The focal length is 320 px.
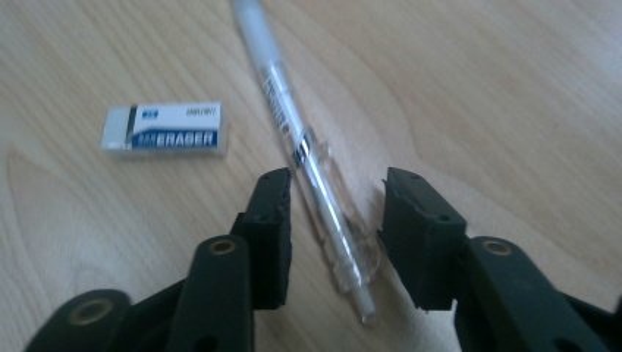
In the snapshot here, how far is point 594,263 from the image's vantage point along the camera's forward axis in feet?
0.353

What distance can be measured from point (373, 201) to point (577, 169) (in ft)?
0.253

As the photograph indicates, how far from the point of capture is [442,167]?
0.390 ft

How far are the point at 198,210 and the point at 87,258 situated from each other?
0.136 feet

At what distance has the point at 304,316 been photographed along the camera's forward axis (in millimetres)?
104

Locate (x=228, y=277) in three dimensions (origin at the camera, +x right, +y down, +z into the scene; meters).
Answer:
(-0.015, 0.019, 0.058)

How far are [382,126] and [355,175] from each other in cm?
2.3

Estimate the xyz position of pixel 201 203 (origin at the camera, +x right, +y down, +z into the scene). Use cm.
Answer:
(-4.0, 1.0, 11.7)

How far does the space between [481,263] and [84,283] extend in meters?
0.122

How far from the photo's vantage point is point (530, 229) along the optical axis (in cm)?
11.1

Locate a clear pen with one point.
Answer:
(307, 157)

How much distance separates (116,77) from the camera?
13.5 centimetres

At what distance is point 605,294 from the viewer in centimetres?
10.5

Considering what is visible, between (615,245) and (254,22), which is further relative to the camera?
(254,22)

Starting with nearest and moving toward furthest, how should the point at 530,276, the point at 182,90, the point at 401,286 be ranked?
the point at 530,276
the point at 401,286
the point at 182,90

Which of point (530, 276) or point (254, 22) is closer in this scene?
point (530, 276)

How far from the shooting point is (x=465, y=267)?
0.067 metres

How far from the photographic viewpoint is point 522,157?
119 mm
